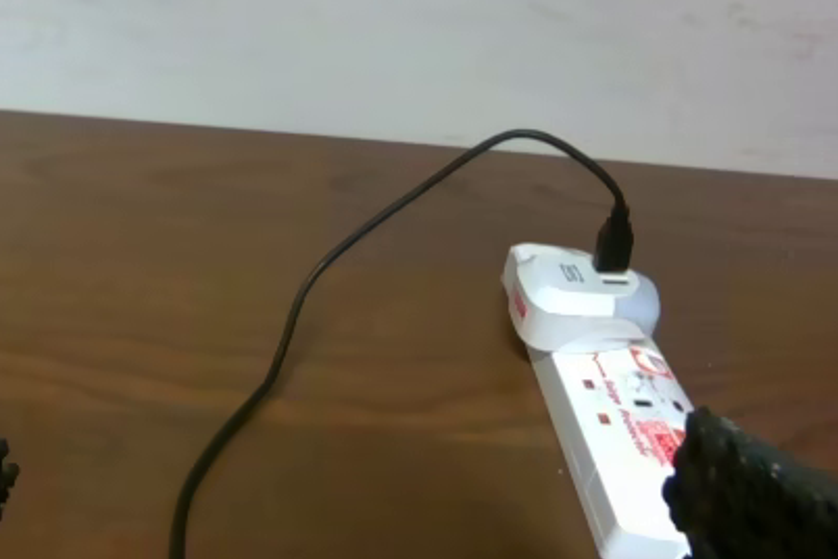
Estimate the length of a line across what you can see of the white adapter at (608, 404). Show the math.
Physical span ≈ 6.2 cm
Opposite edges: (553, 423), (676, 382)
Span in the image = sqrt((676 - 553)^2 + (423 - 382)^2) = 130 px
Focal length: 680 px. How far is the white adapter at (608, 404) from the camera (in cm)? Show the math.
Distance from the camera = focal length * physical span / span in the image = 680 * 6.2 / 130 = 32.4 cm
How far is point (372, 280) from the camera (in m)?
0.423
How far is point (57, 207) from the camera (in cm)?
47.7
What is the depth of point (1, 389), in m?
0.325
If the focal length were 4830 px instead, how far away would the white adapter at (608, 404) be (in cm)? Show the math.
Distance from the camera = focal length * physical span / span in the image = 4830 * 6.2 / 130 = 230.4 cm
